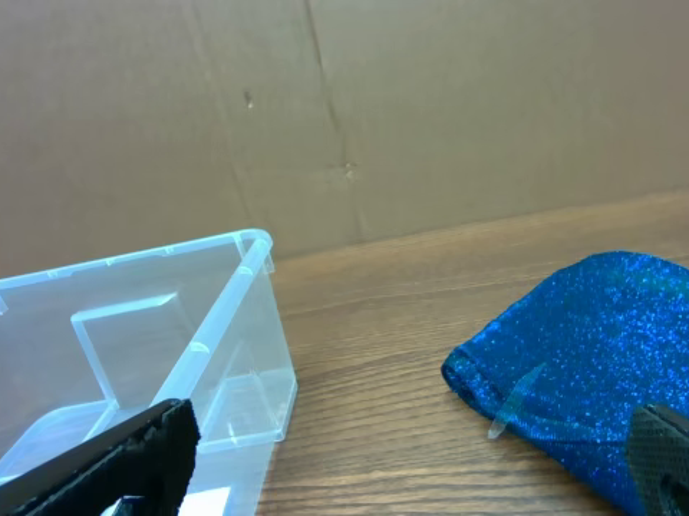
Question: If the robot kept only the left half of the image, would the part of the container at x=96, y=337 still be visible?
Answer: yes

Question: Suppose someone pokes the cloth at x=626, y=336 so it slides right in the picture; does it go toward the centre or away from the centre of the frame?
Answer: away from the centre

